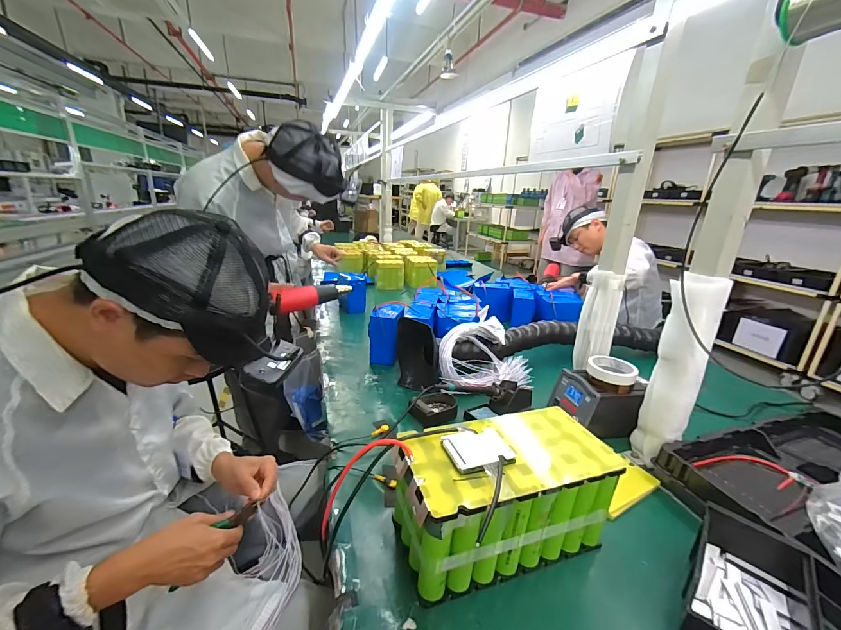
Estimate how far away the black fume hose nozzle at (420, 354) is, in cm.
91.7
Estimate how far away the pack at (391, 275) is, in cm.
187.8
